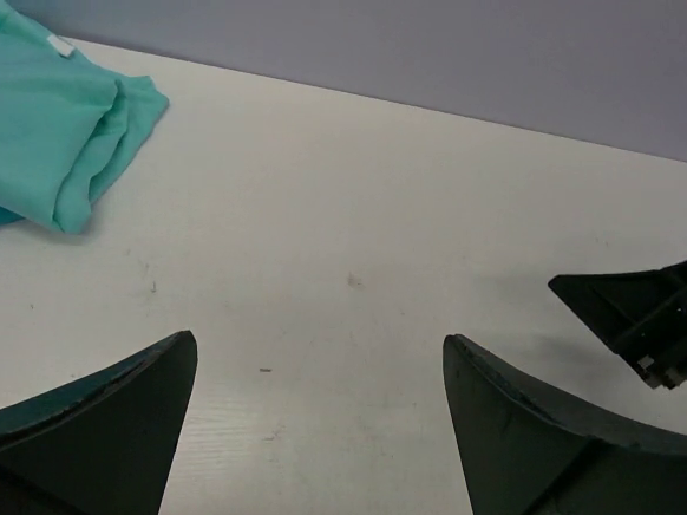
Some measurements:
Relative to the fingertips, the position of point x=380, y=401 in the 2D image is lower.
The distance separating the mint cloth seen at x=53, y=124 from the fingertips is 40.9cm.
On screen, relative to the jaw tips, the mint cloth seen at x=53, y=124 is higher.
